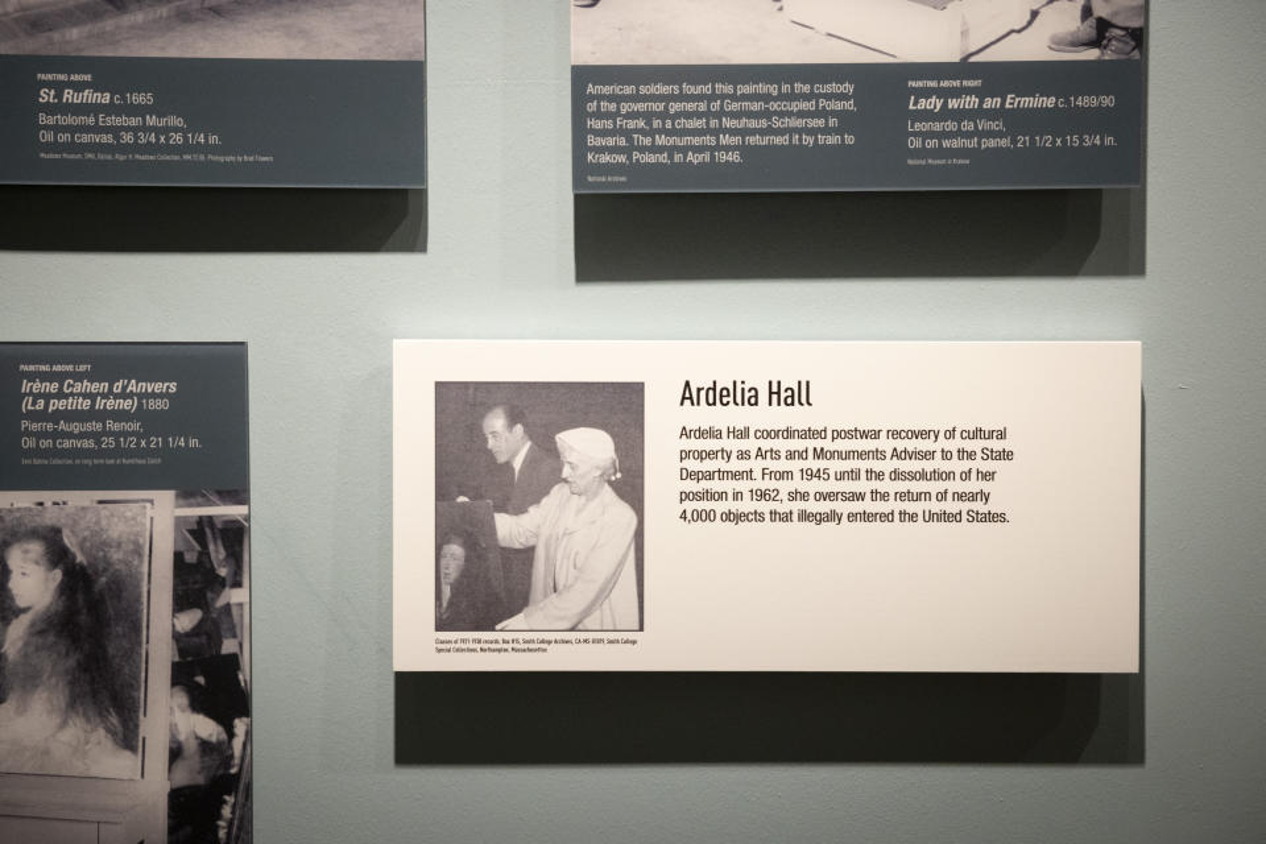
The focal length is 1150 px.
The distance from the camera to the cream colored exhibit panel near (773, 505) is 65 cm.
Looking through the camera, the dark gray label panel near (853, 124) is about 64 cm away.
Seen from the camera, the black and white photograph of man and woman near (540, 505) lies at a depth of 65 cm.
